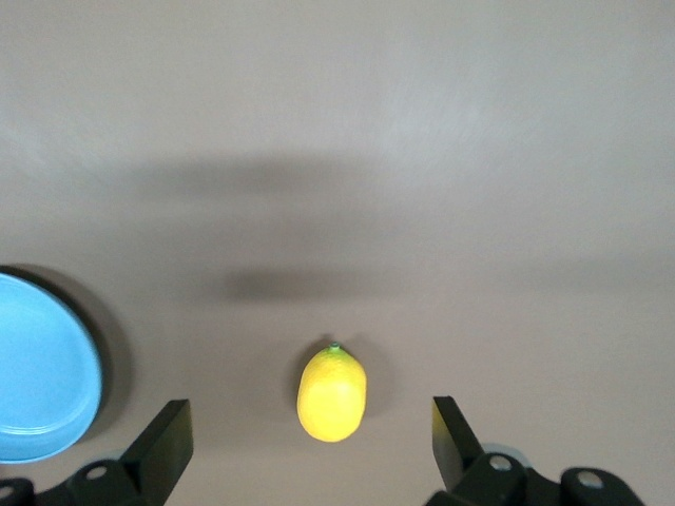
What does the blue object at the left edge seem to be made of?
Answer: Probably plastic
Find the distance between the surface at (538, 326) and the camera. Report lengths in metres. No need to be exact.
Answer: 0.38 m
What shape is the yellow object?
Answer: Oval, slightly pointed at the top
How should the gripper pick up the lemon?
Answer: Close the fingers gently around its middle so it doesn't roll or slip away.
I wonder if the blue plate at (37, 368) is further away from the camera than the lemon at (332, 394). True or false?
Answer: True
